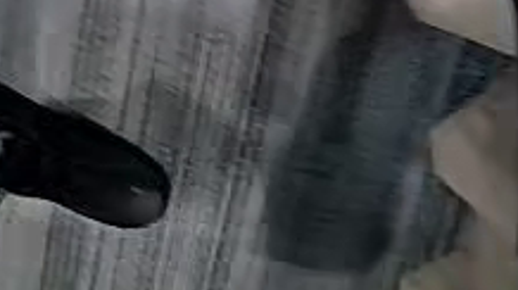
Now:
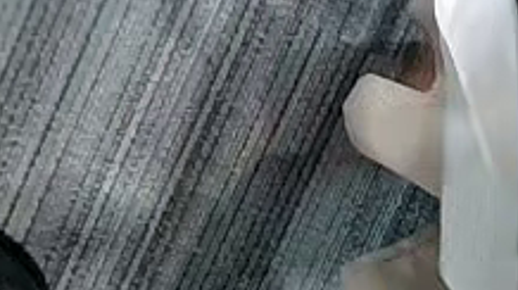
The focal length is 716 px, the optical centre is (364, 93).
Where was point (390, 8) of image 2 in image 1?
out of view
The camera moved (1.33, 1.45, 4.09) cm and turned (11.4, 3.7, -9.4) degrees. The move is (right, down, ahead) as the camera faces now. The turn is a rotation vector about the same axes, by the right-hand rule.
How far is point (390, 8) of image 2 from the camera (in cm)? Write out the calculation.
In image 1: out of view, so can't triangulate
Depth by eye ≈ 58.1 cm
